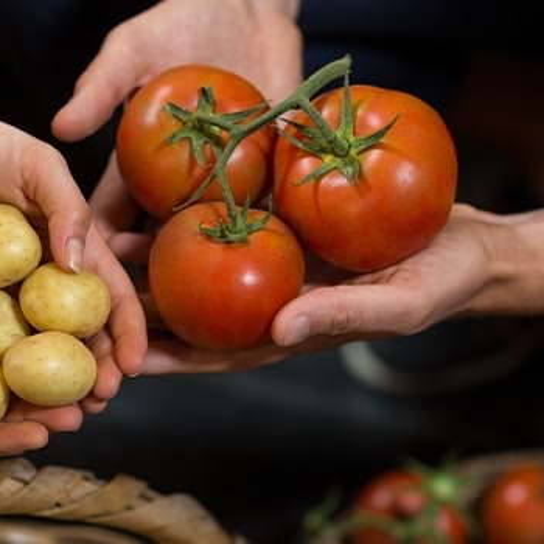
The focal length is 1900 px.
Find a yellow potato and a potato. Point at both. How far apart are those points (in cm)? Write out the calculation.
Yellow potato: pixel (64, 300), depth ≈ 90.6 cm
Potato: pixel (50, 369), depth ≈ 88.4 cm
Gap in the image plane ≈ 3.2 cm
Depth gap = 90.6 − 88.4 = 2.2 cm
Straight-line distance = √(gap in the image plane² + depth gap²) = √(3.2² + 2.2²) = 3.9 cm
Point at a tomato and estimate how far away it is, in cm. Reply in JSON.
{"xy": [378, 184], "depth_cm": 90.5}
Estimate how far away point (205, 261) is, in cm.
90.5
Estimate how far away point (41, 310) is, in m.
0.913
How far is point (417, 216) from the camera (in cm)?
91.5
